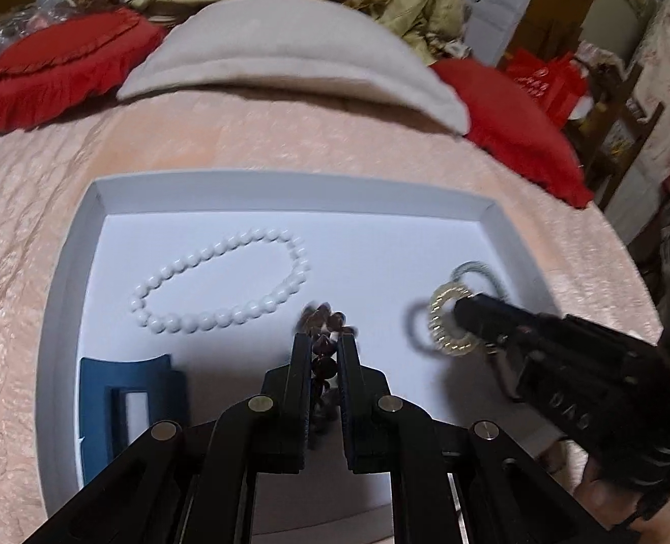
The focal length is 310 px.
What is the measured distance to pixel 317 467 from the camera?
0.13 m

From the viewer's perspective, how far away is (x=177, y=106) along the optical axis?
26.0 centimetres

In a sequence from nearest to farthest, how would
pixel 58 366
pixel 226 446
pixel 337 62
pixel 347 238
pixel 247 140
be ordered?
pixel 226 446, pixel 58 366, pixel 347 238, pixel 247 140, pixel 337 62

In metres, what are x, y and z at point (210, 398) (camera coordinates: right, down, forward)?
(-0.061, 0.063, 0.138)

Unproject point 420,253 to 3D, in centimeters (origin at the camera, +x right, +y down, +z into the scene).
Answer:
(6.7, -1.4, 23.8)

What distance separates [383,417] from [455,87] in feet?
1.79

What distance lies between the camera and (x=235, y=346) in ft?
0.52

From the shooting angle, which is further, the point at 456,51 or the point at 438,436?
the point at 456,51

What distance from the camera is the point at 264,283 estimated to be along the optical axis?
0.18 meters

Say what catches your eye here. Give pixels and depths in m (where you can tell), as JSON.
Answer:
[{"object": "clear spiral hair tie", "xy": [447, 320]}, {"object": "blue hair clip", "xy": [132, 395]}, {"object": "white tray", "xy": [274, 176], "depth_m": 0.201}, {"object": "grey-green woven hair tie", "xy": [475, 271]}, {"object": "white pearl bracelet", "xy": [223, 288]}, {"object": "dark brown bead bracelet", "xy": [325, 320]}]

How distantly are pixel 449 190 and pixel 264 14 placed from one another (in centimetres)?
30.2

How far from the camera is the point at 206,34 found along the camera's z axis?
25.8 cm

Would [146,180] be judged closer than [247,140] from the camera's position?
Yes

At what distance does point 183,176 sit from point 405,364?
18.3 cm

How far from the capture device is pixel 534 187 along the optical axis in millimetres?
412

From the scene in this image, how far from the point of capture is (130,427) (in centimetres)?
11.7

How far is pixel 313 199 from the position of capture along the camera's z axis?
0.22 m

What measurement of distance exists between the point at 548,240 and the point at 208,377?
15.27 inches
